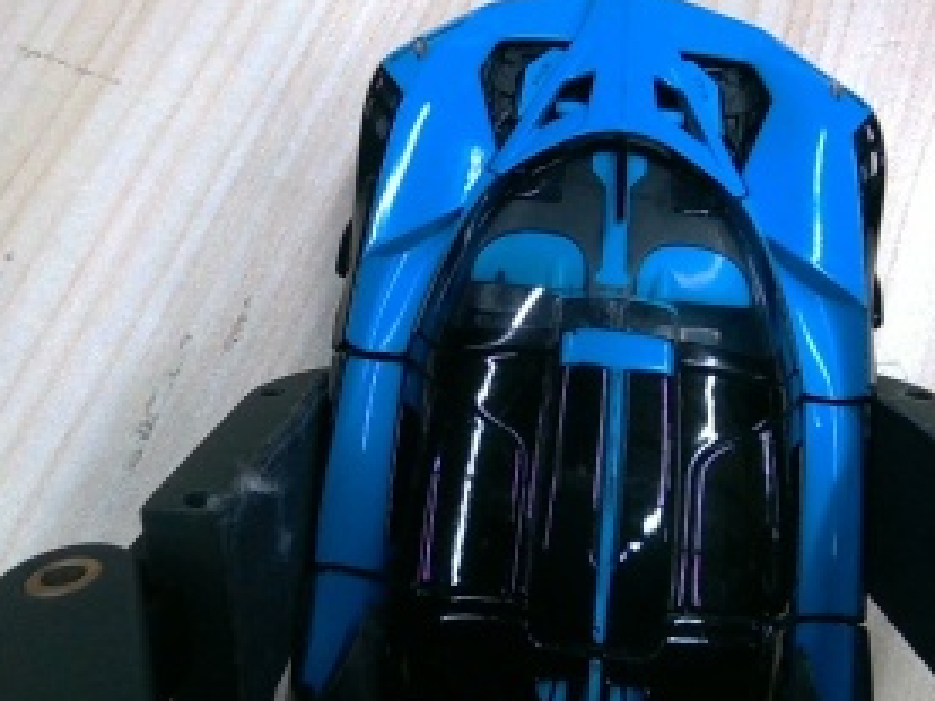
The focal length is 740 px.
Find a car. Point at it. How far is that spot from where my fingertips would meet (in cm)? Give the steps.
Where the fingertips would meet: at (585, 408), depth: about 11.2 cm
Car: at (591, 594), depth: about 6.7 cm
Ahead = object depth - fingertip depth = 6.7 - 11.2 = -4.5 cm
Right of the fingertips: about -0.4 cm
Down from the fingertips: about 1.4 cm
Total distance = sqrt(ahead^2 + right^2 + down^2) = sqrt((-4.5)^2 + (-0.4)^2 + 1.4^2) = 4.7 cm
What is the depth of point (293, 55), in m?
0.12
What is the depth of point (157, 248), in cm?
11.7
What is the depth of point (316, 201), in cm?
11.9
